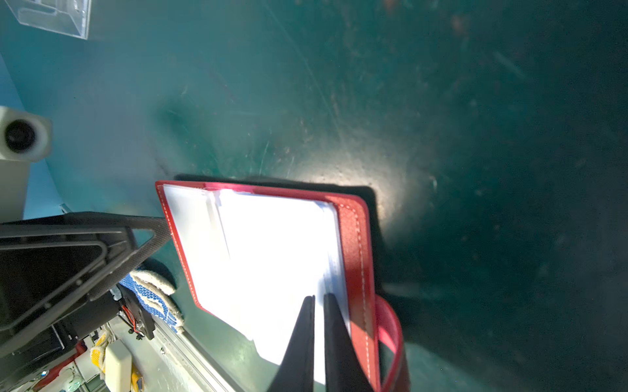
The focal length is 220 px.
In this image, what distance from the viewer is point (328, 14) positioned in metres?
0.07

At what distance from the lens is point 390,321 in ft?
0.27

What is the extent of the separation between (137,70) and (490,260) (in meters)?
0.20

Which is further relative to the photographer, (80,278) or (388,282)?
(80,278)

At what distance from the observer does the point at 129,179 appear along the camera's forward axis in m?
0.20

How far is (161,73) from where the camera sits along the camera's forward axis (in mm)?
125

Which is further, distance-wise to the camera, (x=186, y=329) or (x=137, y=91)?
(x=186, y=329)

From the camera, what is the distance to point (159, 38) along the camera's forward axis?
11.7cm

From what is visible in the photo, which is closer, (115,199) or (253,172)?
(253,172)

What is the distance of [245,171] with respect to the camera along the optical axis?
11.0 centimetres

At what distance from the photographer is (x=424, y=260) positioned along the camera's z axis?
0.241 feet

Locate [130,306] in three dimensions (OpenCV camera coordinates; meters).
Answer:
(-0.279, 0.169, 0.335)

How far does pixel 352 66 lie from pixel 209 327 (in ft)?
0.78

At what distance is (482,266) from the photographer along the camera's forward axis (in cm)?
6.5

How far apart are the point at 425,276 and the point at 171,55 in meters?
0.15

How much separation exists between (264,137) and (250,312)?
0.10 m

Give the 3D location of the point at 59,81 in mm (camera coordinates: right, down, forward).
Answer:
(-272, -105, 235)

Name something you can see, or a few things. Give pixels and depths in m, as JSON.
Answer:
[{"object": "pale sleeves", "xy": [264, 257], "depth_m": 0.108}]
